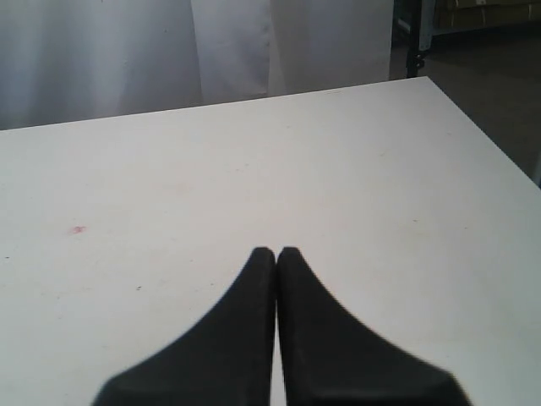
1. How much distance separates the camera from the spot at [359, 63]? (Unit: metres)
It's roughly 0.803 metres from the lens.
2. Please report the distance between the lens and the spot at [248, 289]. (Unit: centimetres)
It's roughly 9.0 centimetres from the lens.
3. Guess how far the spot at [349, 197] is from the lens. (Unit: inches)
Approximately 17.1 inches.
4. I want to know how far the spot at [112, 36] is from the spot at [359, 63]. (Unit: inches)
Roughly 17.9 inches in a straight line.
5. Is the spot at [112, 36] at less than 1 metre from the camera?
Yes
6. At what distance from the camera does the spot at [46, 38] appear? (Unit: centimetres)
The depth is 73.8 centimetres.
